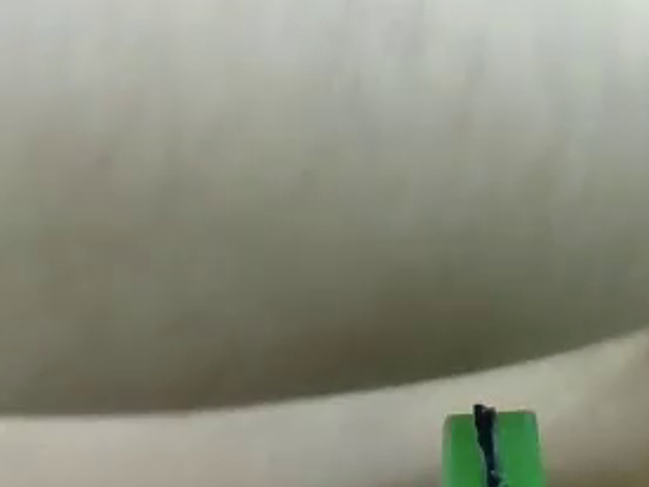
Is the point at 27,95 at a shallower depth than the point at 511,478?
a) Yes
b) No
-> a
what depth is the point at 128,41 at
a) 5.1 centimeters
b) 13.4 centimeters
c) 8.3 centimeters
d) 3.1 centimeters
-> c
How far is the point at 241,50 from where the picture was taken?
a) 4.1 centimeters
b) 18.1 centimeters
c) 38.0 centimeters
d) 8.6 centimeters
-> d
Give the depth of the point at 264,43 relative to the camera.
a) 2.8 centimeters
b) 8.7 centimeters
c) 4.1 centimeters
d) 6.0 centimeters
-> b
How far back from the lens is the point at 5,111?
a) 8.0 centimeters
b) 15.7 centimeters
-> a
Measure the point at 241,50 to the point at 264,43, straight line.
-> 0.3 centimeters
Distance between the point at 511,478 and the point at 78,81 please
a) 8.5 centimeters
b) 5.6 centimeters
-> a
Work out how far the point at 78,81 is from the camera's viewpoint.
a) 8.2 centimeters
b) 14.0 centimeters
-> a
